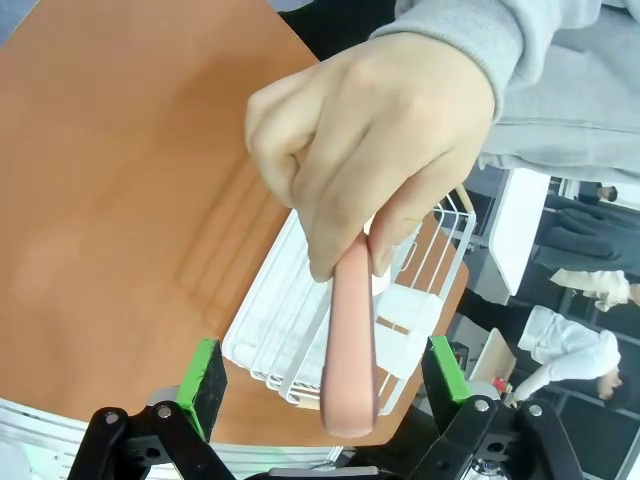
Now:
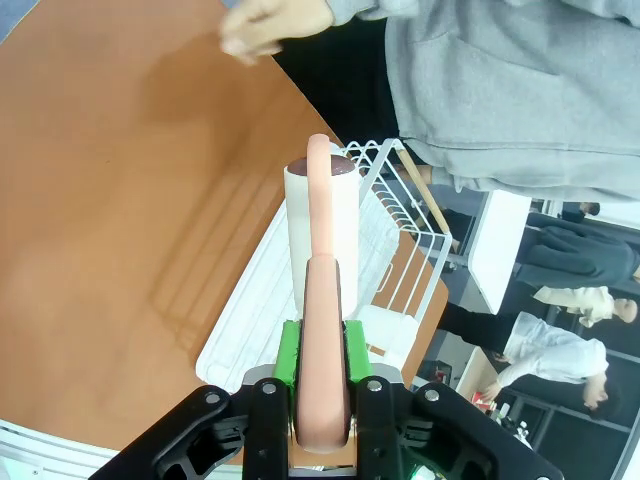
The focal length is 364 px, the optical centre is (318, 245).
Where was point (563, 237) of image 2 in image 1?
[580, 219]
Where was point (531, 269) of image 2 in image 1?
[548, 251]
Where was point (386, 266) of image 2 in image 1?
[410, 245]
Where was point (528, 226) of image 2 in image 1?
[546, 208]
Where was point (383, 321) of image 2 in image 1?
[407, 300]
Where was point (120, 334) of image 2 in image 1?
[146, 314]
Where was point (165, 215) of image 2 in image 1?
[192, 193]
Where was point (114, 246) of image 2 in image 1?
[140, 225]
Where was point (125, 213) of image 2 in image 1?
[151, 191]
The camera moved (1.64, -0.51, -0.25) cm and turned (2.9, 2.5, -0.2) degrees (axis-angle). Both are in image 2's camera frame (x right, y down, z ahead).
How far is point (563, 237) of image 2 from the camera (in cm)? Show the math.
Same point in image 1: (580, 219)
Lens distortion: too large to triangulate
Depth by eye ≈ 163.3 cm
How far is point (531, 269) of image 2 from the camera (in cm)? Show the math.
Same point in image 1: (548, 251)
Lens distortion: too large to triangulate
Depth by eye ≈ 170.9 cm
